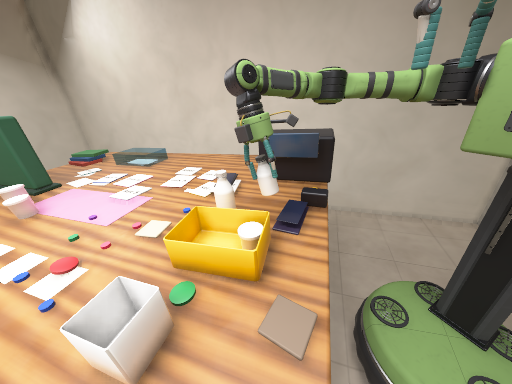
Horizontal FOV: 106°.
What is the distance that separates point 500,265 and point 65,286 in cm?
120.2

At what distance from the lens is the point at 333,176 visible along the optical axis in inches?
72.67

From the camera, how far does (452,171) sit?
5.047ft

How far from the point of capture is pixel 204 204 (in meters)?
0.749

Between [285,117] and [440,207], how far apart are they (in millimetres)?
1565

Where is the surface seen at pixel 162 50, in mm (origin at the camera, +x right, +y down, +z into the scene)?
(-881, -1333, 1818)

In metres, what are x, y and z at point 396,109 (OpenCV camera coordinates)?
(1.073, -0.630, 1.474)

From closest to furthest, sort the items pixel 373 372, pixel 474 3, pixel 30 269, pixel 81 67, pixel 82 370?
1. pixel 82 370
2. pixel 30 269
3. pixel 373 372
4. pixel 474 3
5. pixel 81 67

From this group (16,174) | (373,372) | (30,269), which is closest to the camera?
(30,269)

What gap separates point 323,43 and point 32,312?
1954mm

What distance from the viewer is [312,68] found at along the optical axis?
152.3cm

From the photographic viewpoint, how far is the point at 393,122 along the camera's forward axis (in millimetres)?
1516

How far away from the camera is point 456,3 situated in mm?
1162

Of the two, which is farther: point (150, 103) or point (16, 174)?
point (150, 103)

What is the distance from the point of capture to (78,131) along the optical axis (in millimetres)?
2572

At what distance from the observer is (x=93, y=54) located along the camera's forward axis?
2.058 m

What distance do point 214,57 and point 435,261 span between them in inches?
92.32

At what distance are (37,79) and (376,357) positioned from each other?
3.762m

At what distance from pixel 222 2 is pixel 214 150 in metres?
1.211

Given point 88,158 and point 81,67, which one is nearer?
point 88,158

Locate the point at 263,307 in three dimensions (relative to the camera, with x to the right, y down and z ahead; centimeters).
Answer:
(1.4, 22.0, 36.8)

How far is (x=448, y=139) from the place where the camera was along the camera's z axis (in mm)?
1458

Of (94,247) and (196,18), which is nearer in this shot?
(94,247)
